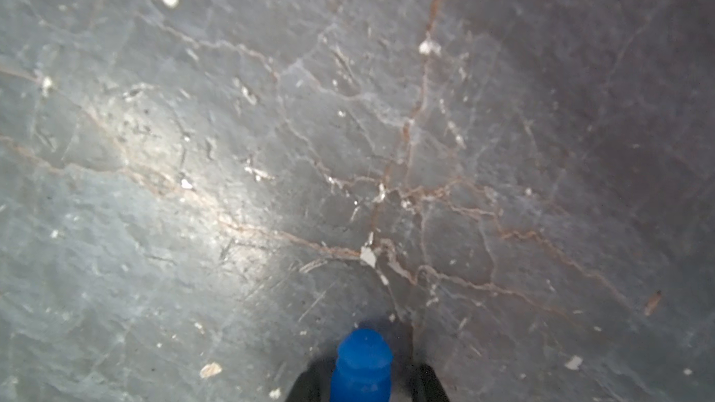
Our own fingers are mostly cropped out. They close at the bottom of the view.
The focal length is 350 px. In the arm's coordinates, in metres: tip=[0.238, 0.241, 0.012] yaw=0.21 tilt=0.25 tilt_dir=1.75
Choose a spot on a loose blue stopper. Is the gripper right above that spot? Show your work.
Loose blue stopper: pixel (359, 394)
Going straight down, the gripper lands at: (363, 399)
Offset right in the image ≈ -0.001 m
Offset up in the image ≈ 0.006 m
Image right, in the arm's axes = (cos(yaw), sin(yaw)) = (cos(0.21), sin(0.21)) = (0.978, 0.208)
Image up, in the arm's axes = (-sin(yaw), cos(yaw)) = (-0.208, 0.978)
Move = offset right × image right + offset up × image up = -0.001 × (0.978, 0.208) + 0.006 × (-0.208, 0.978) = (-0.002, 0.006) m
New position = tip + move = (0.238, 0.241) + (-0.002, 0.006) = (0.236, 0.247) m
Length of the move = √((-0.002)² + 0.006²) = 0.006 m
Lined up (within 0.02 m)? 0.006 < 0.02, so yes
